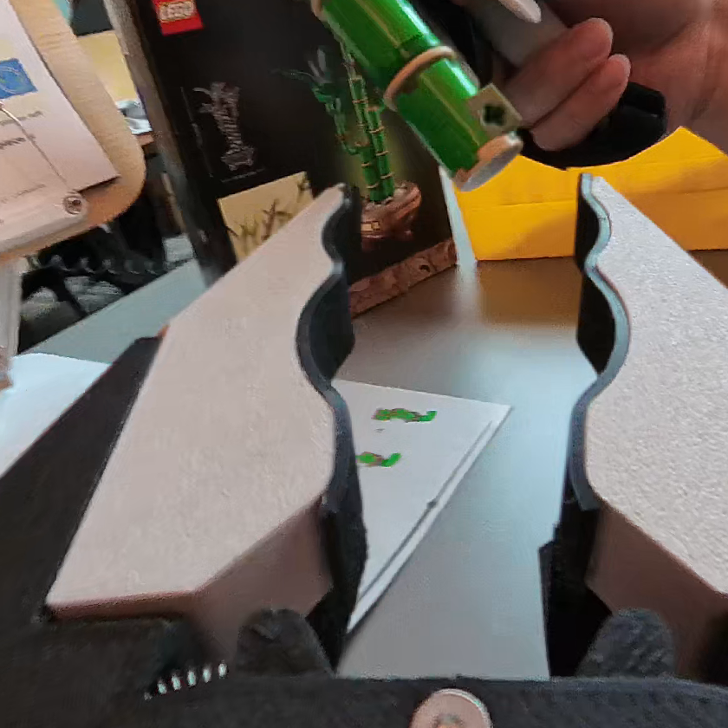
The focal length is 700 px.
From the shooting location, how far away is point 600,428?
78 mm

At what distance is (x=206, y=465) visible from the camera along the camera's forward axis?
8.1cm

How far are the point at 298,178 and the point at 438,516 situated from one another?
0.868ft

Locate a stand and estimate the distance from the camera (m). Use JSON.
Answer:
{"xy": [109, 152], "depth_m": 0.487}

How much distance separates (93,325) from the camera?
0.662 m

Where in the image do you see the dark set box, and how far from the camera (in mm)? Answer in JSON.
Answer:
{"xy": [262, 101], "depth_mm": 461}

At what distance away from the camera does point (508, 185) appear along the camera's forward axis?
0.523 metres

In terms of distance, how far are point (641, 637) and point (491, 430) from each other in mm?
326

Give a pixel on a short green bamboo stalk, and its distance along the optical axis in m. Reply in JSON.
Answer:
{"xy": [397, 38], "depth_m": 0.130}

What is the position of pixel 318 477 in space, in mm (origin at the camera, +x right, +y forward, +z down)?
(-4, 78, 11)

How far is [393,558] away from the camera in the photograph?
326mm

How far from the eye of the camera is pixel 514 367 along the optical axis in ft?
1.407

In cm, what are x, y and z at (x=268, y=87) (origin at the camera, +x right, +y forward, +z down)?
(-6.1, 45.9, -18.9)

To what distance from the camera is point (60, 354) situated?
2.026 feet

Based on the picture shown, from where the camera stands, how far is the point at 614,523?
0.070 metres
